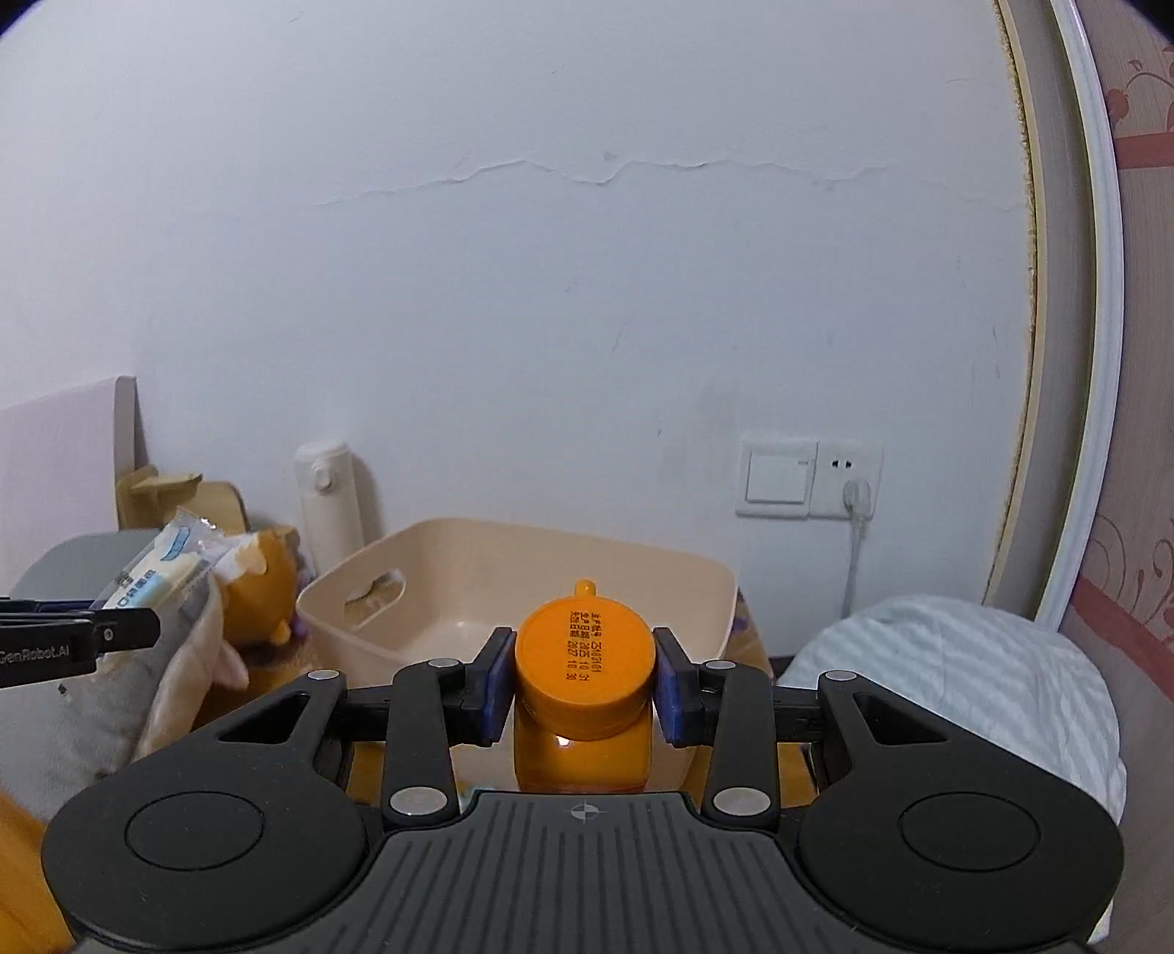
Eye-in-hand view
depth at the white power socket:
57.1cm.
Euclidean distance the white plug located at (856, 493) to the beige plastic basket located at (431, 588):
46.8cm.
